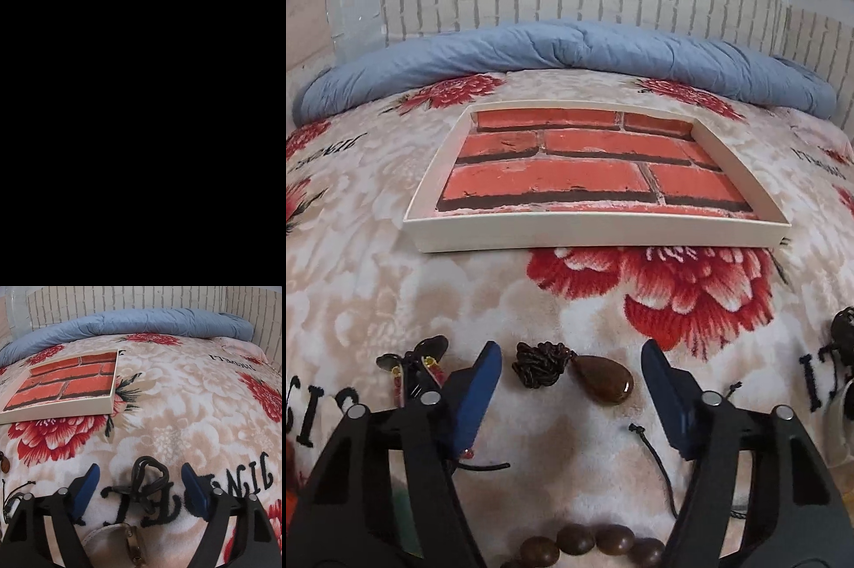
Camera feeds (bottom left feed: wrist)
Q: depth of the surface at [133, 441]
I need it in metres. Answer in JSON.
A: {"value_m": 0.178}
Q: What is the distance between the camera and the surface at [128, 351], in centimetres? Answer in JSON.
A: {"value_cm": 40.3}
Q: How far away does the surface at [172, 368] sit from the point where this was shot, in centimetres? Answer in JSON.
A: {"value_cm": 30.7}
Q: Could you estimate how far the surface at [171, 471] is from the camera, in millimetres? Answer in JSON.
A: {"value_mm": 149}
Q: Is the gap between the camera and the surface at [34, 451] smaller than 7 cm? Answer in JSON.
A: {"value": false}
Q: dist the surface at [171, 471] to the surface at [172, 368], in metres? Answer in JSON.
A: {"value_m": 0.258}
